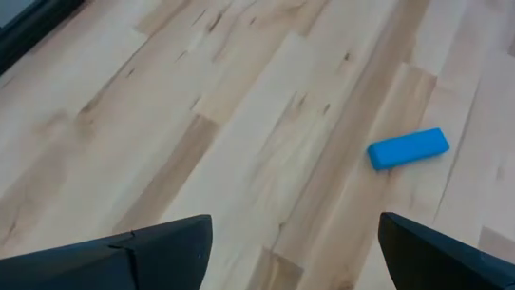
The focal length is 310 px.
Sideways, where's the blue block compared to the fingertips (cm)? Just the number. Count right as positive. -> 11.5
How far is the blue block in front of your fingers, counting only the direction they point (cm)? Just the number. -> 18.8
